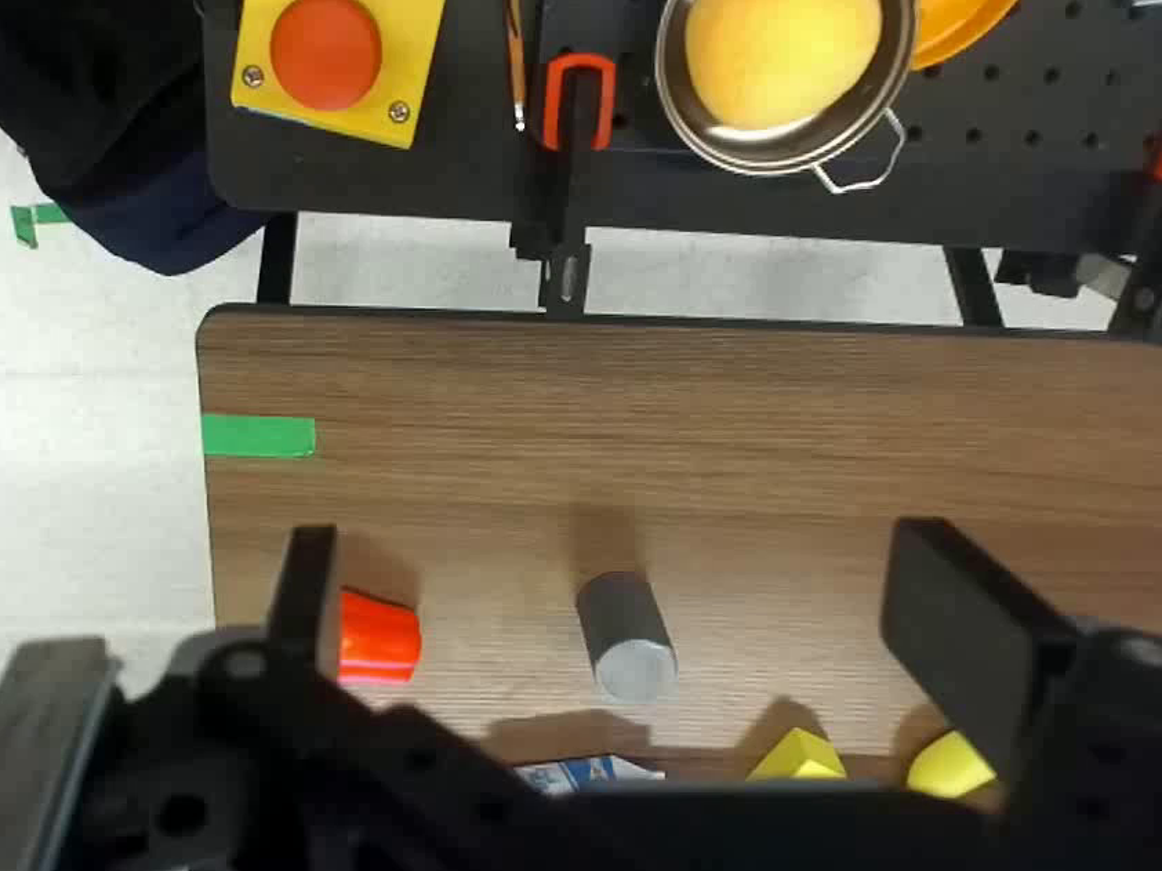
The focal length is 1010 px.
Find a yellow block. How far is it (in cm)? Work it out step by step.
Location: (409, 17)
Endpoints: (243, 9), (433, 52)
Apparent size = √((433 - 243)² + (52 - 9)²) = 195 px
Actual size ≈ 8.7 cm
Distance = focal length × actual size / apparent size = 1010 × 8.7 / 195 = 45.1 cm
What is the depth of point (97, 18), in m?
0.814
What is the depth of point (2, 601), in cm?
157.2
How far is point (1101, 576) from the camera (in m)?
0.588
